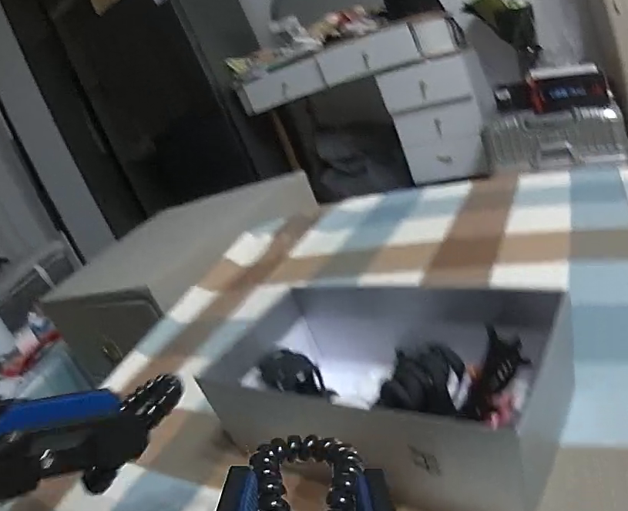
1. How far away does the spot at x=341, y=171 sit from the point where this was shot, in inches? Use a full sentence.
Looking through the camera, the spot at x=341, y=171 is about 82.2 in away.
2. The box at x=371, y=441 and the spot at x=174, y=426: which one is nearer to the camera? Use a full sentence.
From the camera's viewpoint, the closer of the box at x=371, y=441 and the spot at x=174, y=426 is the box at x=371, y=441.
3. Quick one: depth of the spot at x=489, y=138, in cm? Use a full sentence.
The spot at x=489, y=138 sits 140.5 cm from the camera.
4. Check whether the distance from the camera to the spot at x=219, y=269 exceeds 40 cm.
Yep
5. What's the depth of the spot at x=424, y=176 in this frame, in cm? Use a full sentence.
From where the picture was taken, the spot at x=424, y=176 is about 183.7 cm away.
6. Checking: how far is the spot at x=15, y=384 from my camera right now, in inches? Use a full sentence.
The distance between the lens and the spot at x=15, y=384 is 32.8 in.
